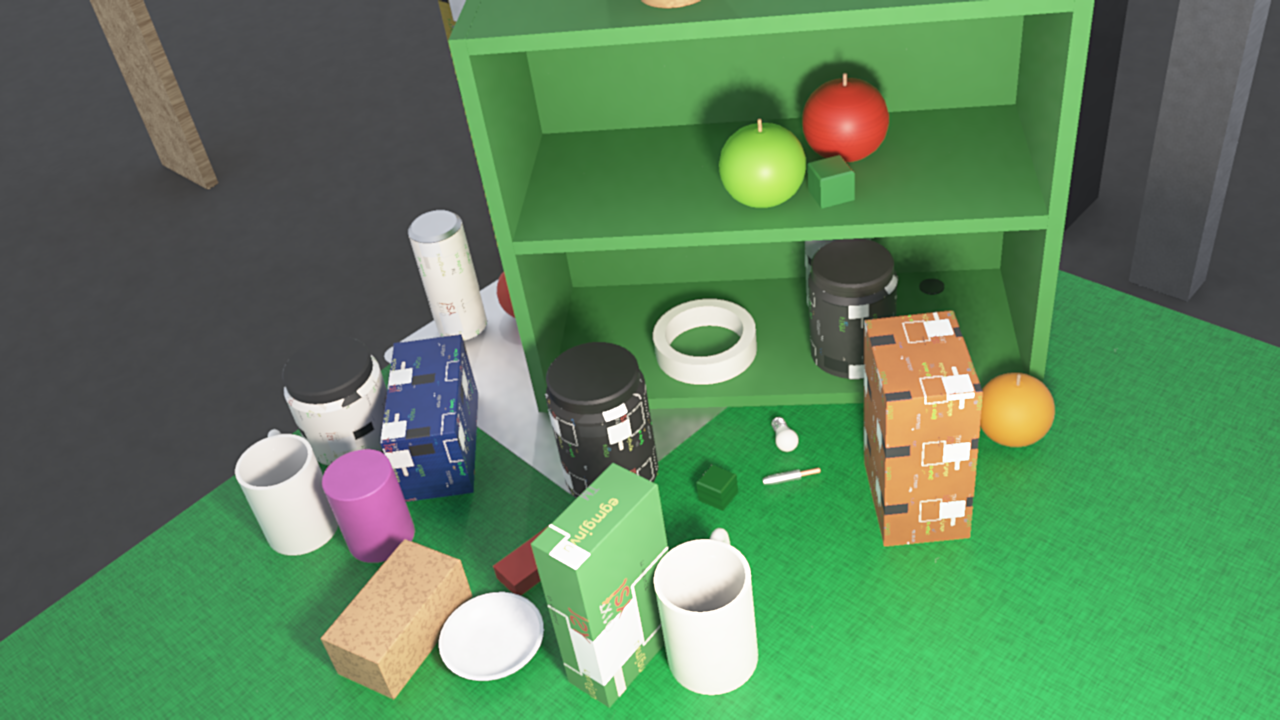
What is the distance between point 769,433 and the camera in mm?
1098

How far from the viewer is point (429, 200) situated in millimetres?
3206

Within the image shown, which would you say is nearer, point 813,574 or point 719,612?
point 719,612

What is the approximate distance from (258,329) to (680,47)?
202.6cm

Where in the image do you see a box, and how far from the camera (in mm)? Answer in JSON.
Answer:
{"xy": [605, 581], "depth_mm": 831}

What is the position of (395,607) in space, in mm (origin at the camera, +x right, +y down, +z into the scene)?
(-190, 193, 936)

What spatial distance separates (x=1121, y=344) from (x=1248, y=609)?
1.007 ft

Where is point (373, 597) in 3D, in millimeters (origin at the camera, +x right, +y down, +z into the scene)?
(-210, 187, 946)

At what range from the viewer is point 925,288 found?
1.20 m

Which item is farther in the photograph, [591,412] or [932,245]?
[932,245]

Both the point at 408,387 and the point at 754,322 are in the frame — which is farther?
the point at 754,322

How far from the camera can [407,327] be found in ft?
9.19

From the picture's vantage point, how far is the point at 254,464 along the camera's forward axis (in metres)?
1.05

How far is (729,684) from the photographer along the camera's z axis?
89.5cm

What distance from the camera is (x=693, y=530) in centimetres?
102.2

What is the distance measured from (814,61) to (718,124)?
0.351 ft

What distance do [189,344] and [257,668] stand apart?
2.05 meters

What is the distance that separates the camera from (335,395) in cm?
107.5
